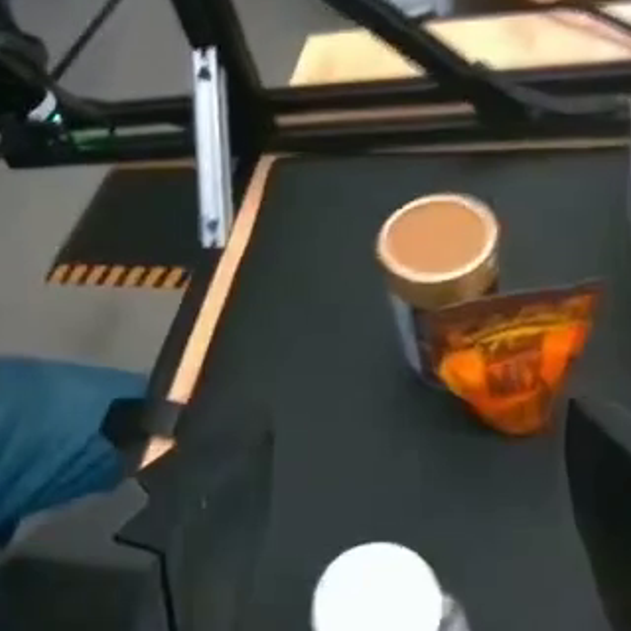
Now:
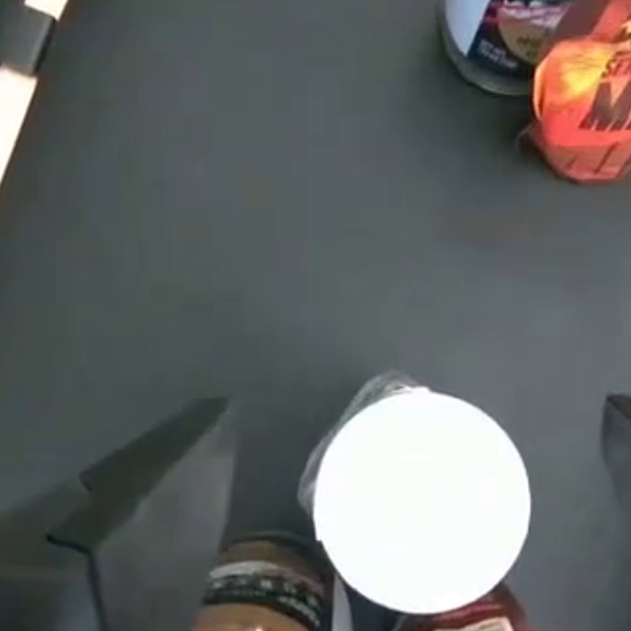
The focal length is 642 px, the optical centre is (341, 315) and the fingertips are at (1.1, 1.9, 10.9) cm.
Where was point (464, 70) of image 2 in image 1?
[425, 382]
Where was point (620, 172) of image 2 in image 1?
[543, 420]
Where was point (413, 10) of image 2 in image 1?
[386, 356]
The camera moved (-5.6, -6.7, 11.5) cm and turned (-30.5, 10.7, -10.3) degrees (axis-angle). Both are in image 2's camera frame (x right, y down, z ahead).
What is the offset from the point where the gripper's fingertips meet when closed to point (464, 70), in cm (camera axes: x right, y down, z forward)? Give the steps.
Match in image 1: (425, 382)
Lens distortion: small
Without the rotation = (425, 382) rotated by (30.5, -10.7, 10.3) degrees = (323, 28)
Shift in x = 323 - 464 = -141 px
Pixels from centre = 323 - 341 = -18 px
Depth = (focal length * move right - pixels from centre * move ahead) / shift = (642 * (-5.6) - (-18) * 11.5) / (-141) = (-3595.2 - (-207)) / (-141) = -3388.2 / (-141) = 24.0 cm
Right of the camera = (x - centre x) * depth / focal length = (464 - 341) * 24.0 / 642 = 4.6 cm
Down from the camera = (y - centre y) * depth / focal length = (70 - 315) * 24.0 / 642 = -9.2 cm
From the fingertips = (right, down, depth) - fingertips = (4.6, -9.2, 24.0) - (1.1, 1.9, 10.9) = (3.5, -11.1, 13.1) cm
Between the fingers? no
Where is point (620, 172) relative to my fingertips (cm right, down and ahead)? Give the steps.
Match in image 1: (543, 420)
Lens distortion: small
Without the rotation = (543, 420) rotated by (30.5, -10.7, 10.3) degrees = (431, 95)
Shift in x = 431 - 620 = -189 px
Pixels from centre = 431 - 341 = 90 px
Depth = (focal length * move right - pixels from centre * move ahead) / shift = (642 * (-5.6) - 90 * 11.5) / (-189) = (-3595.2 - 1035) / (-189) = -4630.2 / (-189) = 24.5 cm
Right of the camera = (x - centre x) * depth / focal length = (620 - 341) * 24.5 / 642 = 10.6 cm
Down from the camera = (y - centre y) * depth / focal length = (172 - 315) * 24.5 / 642 = -5.5 cm
From the fingertips = (right, down, depth) - fingertips = (10.6, -5.5, 24.5) - (1.1, 1.9, 10.9) = (9.5, -7.4, 13.6) cm
Between the fingers? no
